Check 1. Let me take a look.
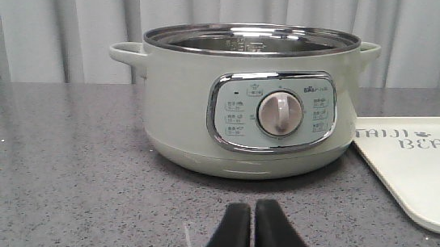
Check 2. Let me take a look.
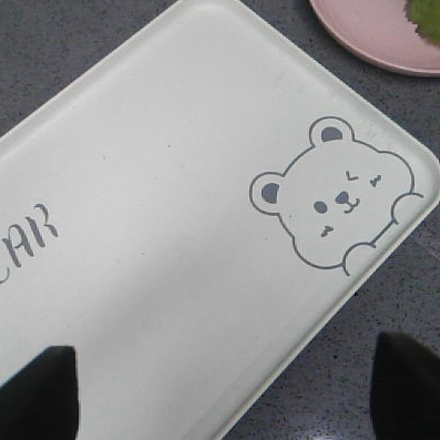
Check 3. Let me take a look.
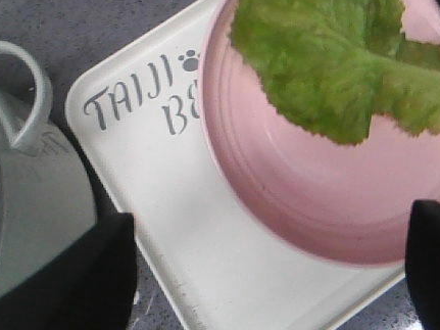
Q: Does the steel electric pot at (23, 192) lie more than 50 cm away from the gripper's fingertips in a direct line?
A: nope
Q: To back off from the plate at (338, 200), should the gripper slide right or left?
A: left
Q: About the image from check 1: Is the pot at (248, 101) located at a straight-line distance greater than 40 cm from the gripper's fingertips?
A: nope
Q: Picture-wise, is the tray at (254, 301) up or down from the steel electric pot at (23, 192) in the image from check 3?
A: down
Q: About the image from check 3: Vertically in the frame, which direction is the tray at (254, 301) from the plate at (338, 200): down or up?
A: down
